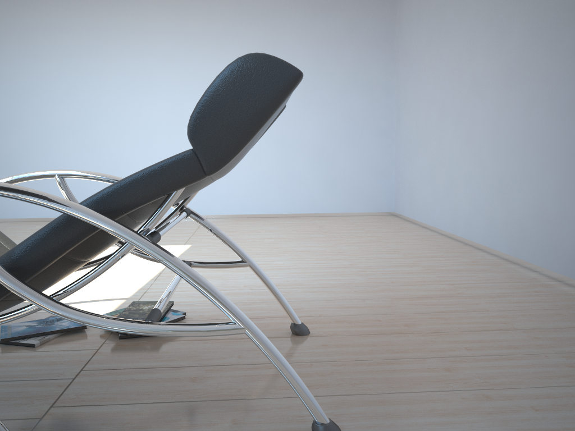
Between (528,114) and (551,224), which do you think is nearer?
(551,224)

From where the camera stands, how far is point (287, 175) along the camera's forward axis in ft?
19.8

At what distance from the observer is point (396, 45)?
5.93 meters

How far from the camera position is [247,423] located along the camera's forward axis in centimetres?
133

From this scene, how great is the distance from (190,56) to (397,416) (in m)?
5.25

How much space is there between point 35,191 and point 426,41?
4.56 metres

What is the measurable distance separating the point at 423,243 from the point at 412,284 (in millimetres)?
1422

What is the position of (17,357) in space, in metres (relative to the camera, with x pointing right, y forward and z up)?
(-0.98, 1.80, -0.51)

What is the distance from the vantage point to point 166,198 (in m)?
1.22

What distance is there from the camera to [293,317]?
2.00 meters

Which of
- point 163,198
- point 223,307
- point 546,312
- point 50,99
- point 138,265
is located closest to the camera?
point 223,307

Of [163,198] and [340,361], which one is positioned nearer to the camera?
[163,198]

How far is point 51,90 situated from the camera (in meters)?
5.74

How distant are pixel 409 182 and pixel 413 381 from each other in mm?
4179

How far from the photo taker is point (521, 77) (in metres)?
3.18

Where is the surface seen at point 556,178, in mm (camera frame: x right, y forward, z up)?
(1530, 2829, 212)

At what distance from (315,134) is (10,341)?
4.56 meters

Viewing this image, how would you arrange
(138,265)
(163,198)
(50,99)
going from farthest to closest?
(50,99) > (138,265) > (163,198)

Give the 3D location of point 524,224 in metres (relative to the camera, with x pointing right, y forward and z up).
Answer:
(1.51, 3.18, -0.06)

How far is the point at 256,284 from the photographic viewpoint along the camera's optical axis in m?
2.80

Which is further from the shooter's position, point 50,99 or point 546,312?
point 50,99

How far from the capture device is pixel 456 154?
13.8ft

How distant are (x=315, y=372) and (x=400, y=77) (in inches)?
191
